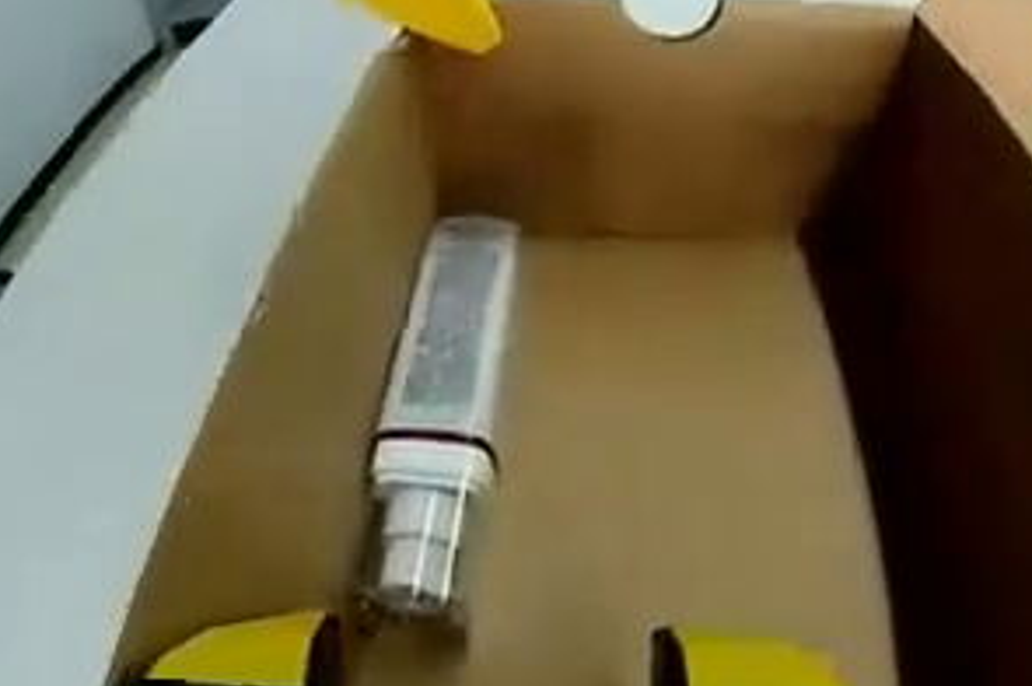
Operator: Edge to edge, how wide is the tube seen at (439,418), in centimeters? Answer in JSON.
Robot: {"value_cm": 2.7}
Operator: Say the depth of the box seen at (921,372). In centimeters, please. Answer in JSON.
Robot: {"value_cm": 17.9}
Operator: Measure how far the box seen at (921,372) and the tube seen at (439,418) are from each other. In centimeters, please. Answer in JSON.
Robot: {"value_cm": 13.1}
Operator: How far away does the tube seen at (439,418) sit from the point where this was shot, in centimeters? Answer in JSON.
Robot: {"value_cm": 17.2}
